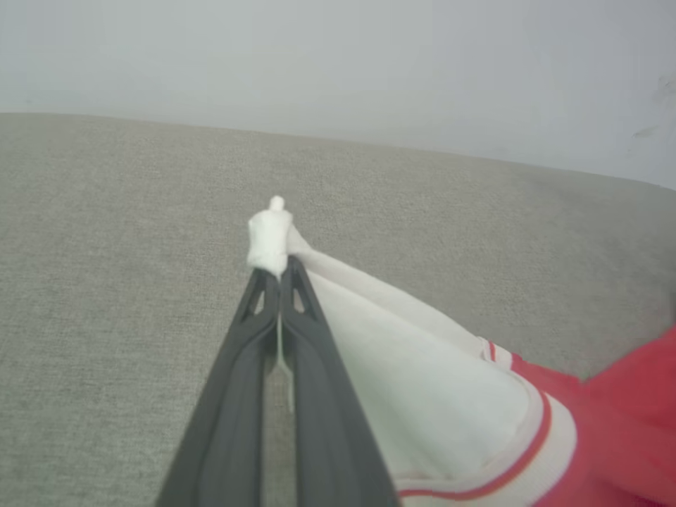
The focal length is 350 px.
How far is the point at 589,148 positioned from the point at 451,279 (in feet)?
2.135

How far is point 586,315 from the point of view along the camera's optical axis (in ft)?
0.922

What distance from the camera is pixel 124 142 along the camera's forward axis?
32.9cm

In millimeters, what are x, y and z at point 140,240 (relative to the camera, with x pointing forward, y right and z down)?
(233, -143, -9)

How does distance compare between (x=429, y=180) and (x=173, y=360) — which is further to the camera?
(x=429, y=180)

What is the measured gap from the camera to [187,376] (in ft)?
0.586

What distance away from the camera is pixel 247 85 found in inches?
20.80

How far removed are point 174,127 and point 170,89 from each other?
0.642 ft

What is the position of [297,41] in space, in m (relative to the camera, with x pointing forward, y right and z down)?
(0.496, -0.060, -0.316)

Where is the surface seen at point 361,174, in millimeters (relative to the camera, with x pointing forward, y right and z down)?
(367, 24, -83)

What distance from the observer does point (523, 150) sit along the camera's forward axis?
0.701 m

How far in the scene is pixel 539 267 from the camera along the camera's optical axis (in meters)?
0.309

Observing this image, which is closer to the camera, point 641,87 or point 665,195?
point 665,195

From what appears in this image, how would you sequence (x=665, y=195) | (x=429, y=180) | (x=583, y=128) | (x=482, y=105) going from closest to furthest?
(x=429, y=180) → (x=665, y=195) → (x=482, y=105) → (x=583, y=128)

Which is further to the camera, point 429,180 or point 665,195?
point 665,195

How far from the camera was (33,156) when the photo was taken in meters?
0.283

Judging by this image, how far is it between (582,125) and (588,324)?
573 millimetres

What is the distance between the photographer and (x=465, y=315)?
0.830 ft

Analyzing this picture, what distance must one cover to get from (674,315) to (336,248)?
0.945 ft

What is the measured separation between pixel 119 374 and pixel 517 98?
704 millimetres

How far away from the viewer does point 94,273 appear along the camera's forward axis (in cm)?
20.7

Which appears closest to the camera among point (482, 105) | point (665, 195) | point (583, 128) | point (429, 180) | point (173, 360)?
point (173, 360)

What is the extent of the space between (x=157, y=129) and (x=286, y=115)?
10.05 inches
